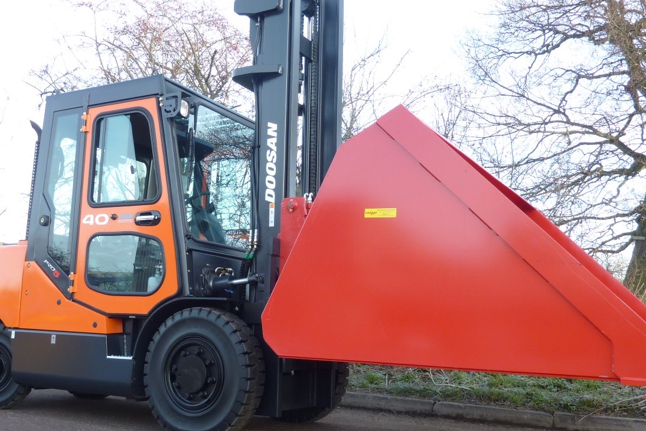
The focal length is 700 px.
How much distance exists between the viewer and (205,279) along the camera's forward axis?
522 centimetres

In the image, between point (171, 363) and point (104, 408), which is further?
point (104, 408)

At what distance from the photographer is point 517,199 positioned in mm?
4875

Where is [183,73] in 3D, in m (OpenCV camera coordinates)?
(-2.30, -2.35, 11.39)

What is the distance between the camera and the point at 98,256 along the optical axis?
5487mm

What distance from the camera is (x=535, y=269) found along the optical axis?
374 centimetres

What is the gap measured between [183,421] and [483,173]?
267cm

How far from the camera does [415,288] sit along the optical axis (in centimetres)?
398

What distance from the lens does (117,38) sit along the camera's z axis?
447 inches

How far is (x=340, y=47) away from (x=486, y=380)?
12.3 ft

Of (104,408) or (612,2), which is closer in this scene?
(104,408)

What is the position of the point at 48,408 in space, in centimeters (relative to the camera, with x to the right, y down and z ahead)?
(-252, 177, 627)

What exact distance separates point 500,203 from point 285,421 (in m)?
3.01

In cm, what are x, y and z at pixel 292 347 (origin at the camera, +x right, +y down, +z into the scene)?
(-19, 81, 428)

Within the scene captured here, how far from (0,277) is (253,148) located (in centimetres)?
269

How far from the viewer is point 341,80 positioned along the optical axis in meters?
5.72

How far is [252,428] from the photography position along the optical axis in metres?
5.55

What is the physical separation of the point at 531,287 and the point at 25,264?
4.24m

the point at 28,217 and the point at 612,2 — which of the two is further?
the point at 612,2

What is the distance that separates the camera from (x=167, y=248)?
5.15m

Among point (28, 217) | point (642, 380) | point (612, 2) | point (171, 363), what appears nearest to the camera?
point (642, 380)

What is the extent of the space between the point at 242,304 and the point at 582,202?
7.20 meters

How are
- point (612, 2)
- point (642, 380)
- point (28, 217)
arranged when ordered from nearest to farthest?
1. point (642, 380)
2. point (28, 217)
3. point (612, 2)
